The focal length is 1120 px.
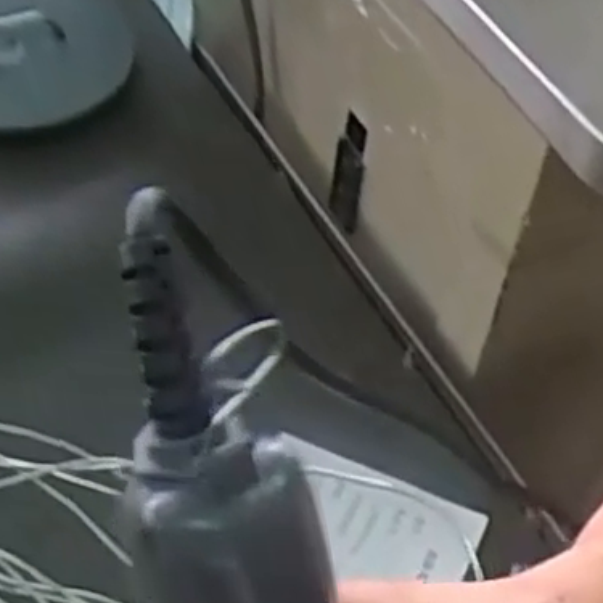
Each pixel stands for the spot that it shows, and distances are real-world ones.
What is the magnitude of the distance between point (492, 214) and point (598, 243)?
48 mm

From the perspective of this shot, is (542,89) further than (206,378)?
Yes

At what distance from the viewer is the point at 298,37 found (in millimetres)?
637

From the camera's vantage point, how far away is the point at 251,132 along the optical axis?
0.655 m

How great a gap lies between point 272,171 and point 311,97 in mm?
46

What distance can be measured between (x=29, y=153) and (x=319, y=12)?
17.9 centimetres

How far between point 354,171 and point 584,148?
0.757 feet

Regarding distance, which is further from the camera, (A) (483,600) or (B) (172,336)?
(A) (483,600)

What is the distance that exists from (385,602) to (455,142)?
29.4 cm

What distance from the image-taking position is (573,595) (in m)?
0.251

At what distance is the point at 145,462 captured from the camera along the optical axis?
0.653ft

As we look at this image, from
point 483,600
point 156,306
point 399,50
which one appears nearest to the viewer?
point 156,306

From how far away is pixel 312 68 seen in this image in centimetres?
63.2

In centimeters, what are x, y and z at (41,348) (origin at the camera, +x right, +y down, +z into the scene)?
(-13.3, 2.4, 56.7)

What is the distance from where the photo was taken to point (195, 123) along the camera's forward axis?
0.671 metres

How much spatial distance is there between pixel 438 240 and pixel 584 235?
0.275 ft

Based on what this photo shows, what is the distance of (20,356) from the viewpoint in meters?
0.565

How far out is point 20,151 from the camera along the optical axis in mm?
635

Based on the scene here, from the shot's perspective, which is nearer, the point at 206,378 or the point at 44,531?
the point at 206,378

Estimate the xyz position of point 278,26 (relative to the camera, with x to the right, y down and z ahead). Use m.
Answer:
(-0.013, -0.156, 0.646)

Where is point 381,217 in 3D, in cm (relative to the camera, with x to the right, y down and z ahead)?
(4.3, -4.5, 60.6)

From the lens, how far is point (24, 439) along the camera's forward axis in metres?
0.431

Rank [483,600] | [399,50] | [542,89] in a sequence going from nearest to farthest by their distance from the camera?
[483,600], [542,89], [399,50]
